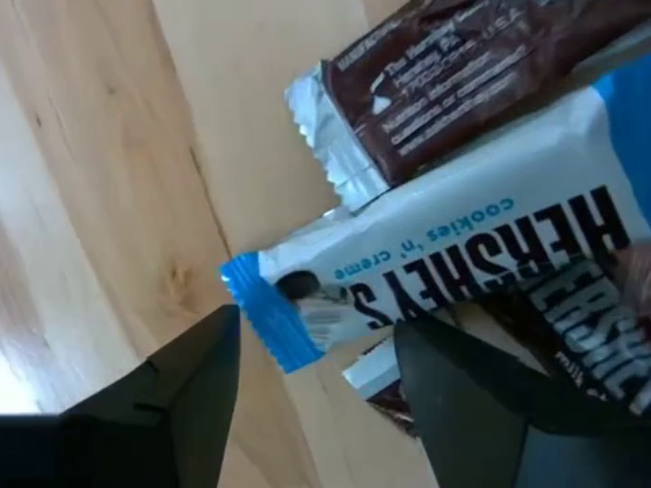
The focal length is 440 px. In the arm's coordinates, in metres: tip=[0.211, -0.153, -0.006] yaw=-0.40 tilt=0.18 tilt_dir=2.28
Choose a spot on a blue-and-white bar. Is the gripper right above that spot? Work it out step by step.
Blue-and-white bar: at (479, 258)
Spot straight below the gripper: (319, 324)
Error right in the image ≈ 0.032 m
Error up in the image ≈ 0.022 m
Image right, in the arm's axes = (cos(yaw), sin(yaw)) = (cos(-0.40), sin(-0.40)) = (0.921, -0.389)
Image up, in the arm's axes = (-sin(yaw), cos(yaw)) = (0.389, 0.921)
Move = error right × image right + error up × image up = 0.032 × (0.921, -0.389) + 0.022 × (0.389, 0.921) = (0.038, 0.008) m
New position = tip + move = (0.211, -0.153) + (0.038, 0.008) = (0.249, -0.145) m
Length of the move = √(0.038² + 0.008²) = 0.039 m
Lined up (within 0.02 m)? 0.039 ≥ 0.02, so no
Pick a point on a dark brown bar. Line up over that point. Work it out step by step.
Dark brown bar: at (479, 68)
Spot straight below the gripper: (319, 324)
Error right in the image ≈ 0.029 m
Error up in the image ≈ 0.058 m
Image right, in the arm's axes = (cos(yaw), sin(yaw)) = (cos(-0.40), sin(-0.40)) = (0.921, -0.389)
Image up, in the arm's axes = (-sin(yaw), cos(yaw)) = (0.389, 0.921)
Move = error right × image right + error up × image up = 0.029 × (0.921, -0.389) + 0.058 × (0.389, 0.921) = (0.049, 0.042) m
New position = tip + move = (0.211, -0.153) + (0.049, 0.042) = (0.260, -0.111) m
Length of the move = √(0.049² + 0.042²) = 0.065 m
Lined up to begin with (within 0.02 m)? 0.065 ≥ 0.02, so no
